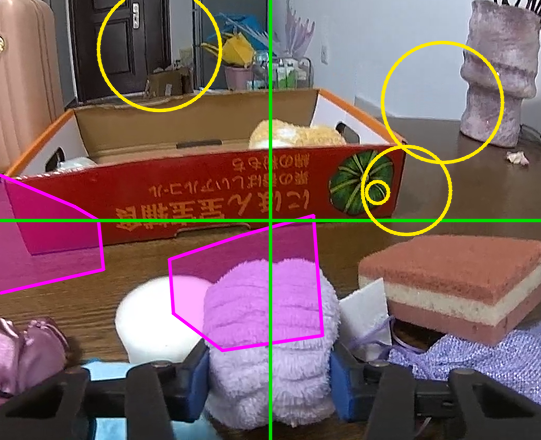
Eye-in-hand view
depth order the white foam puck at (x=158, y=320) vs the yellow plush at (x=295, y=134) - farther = The yellow plush.
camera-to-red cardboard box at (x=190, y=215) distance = 11.7 inches.
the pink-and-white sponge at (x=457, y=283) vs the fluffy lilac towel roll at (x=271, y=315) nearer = The fluffy lilac towel roll.
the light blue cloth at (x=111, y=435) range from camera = 4.9 inches.
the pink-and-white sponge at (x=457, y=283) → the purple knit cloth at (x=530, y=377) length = 2.3 inches.
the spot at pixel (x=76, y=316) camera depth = 9.0 inches.
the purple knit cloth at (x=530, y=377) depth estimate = 5.4 inches.
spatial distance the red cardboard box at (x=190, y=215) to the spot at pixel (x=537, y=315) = 10.7 inches.
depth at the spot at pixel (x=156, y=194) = 11.1 inches.
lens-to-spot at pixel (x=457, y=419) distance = 2.9 inches.
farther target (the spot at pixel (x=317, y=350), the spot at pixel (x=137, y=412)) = The spot at pixel (x=317, y=350).
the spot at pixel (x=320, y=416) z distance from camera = 5.0 inches.
